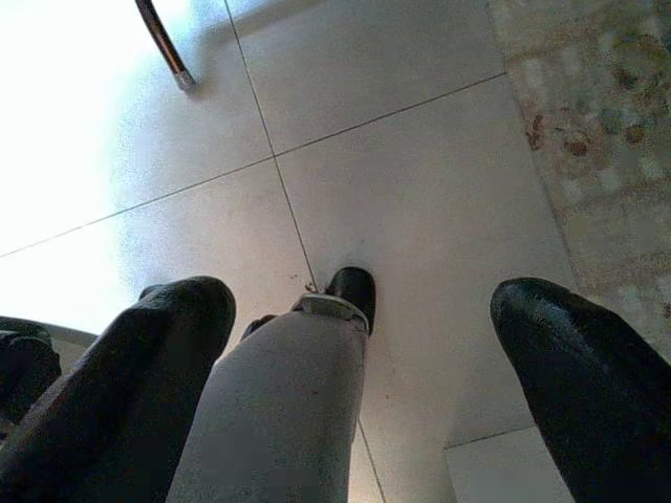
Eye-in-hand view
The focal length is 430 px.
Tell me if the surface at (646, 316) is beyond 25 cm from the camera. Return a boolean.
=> true
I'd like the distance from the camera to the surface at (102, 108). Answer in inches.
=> 26.1 in
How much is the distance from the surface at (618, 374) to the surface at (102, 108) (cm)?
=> 76.5 cm
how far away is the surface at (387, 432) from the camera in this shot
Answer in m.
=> 0.627 m
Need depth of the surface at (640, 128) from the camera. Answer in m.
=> 0.580 m
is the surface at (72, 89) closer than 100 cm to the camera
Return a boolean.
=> true
